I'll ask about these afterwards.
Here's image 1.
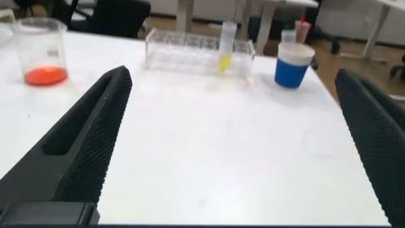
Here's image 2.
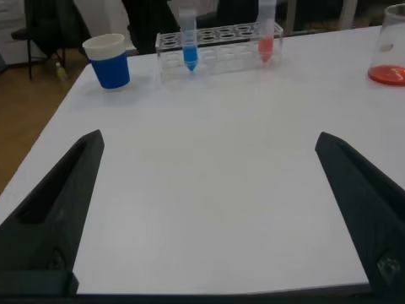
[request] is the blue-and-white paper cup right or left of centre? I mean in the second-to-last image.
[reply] right
